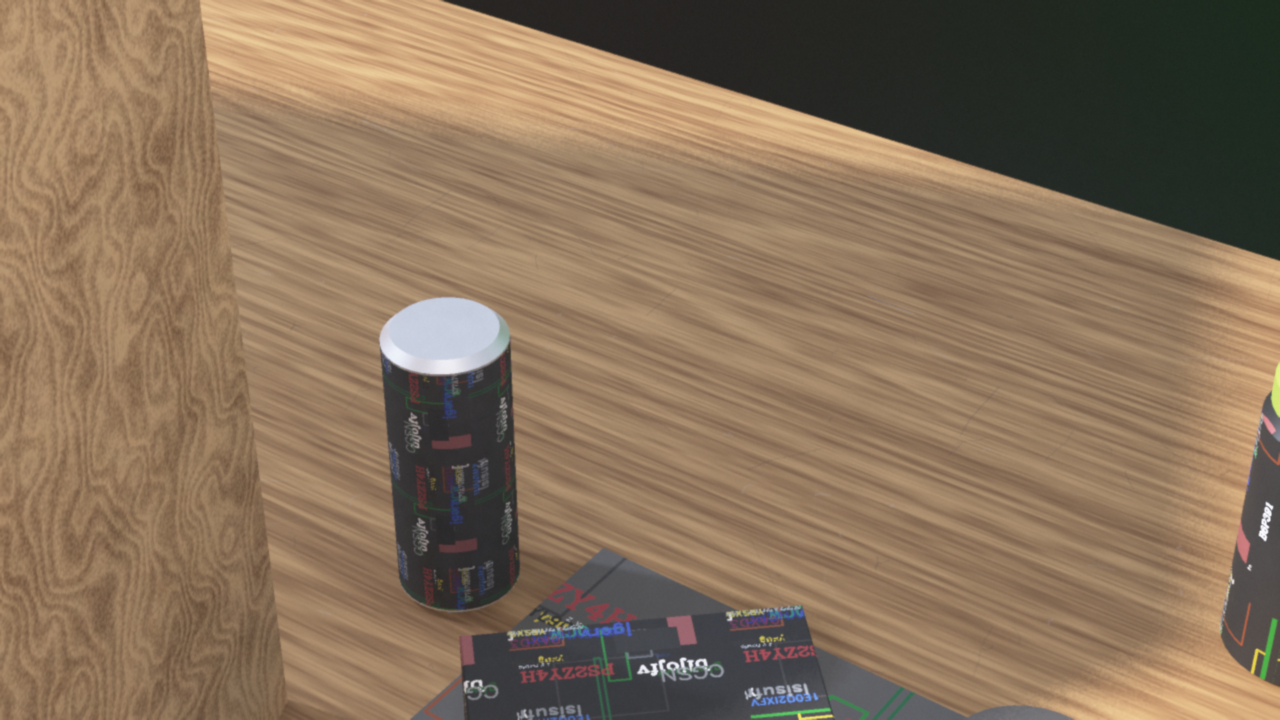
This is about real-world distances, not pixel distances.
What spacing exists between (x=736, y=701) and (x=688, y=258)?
0.422 meters

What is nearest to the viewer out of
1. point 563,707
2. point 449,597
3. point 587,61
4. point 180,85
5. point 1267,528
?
point 180,85

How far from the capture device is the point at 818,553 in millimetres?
1016

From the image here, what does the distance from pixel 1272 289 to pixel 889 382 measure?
0.732 feet

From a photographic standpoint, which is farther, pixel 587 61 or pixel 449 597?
pixel 587 61

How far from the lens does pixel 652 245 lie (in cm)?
122.5

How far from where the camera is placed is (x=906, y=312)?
3.845ft

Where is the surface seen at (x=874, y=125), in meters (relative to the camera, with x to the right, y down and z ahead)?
(0.284, -0.284, 2.758)

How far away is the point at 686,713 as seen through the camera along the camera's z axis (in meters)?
0.828

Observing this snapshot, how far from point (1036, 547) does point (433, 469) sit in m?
0.278

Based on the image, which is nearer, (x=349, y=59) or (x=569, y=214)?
(x=569, y=214)

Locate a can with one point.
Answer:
(451, 453)

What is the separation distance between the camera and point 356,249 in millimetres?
1222

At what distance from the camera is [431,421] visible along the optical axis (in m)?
0.920

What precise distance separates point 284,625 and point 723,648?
8.70 inches

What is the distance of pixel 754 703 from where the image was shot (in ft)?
2.729

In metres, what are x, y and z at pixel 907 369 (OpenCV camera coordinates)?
(0.133, 0.005, 1.131)

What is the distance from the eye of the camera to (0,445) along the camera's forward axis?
0.656 m
